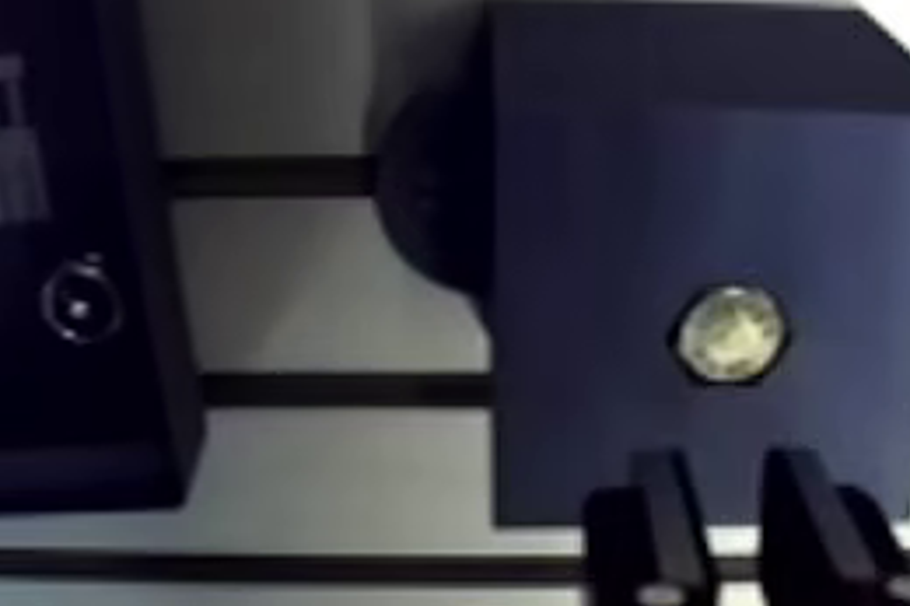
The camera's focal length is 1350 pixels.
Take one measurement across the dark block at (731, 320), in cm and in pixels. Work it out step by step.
True span ≈ 9.2 cm
Endpoints: (731, 8), (731, 520)
Apparent span = 520 − 8 = 512 px
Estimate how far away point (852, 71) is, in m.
0.212
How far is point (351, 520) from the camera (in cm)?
31.0
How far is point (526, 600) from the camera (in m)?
0.323
